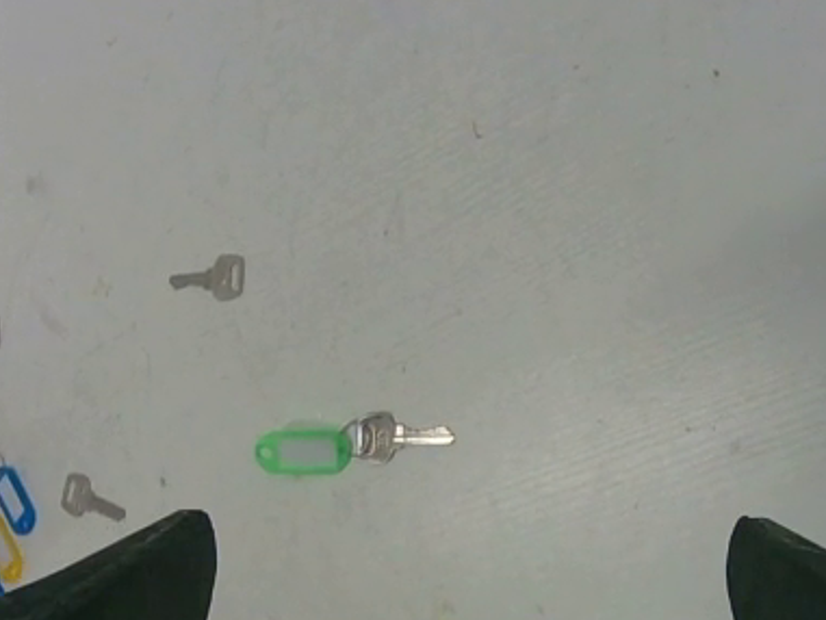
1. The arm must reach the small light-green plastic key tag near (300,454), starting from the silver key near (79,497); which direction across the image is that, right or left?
Right
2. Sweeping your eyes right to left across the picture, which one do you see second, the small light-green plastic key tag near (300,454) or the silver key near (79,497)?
The silver key
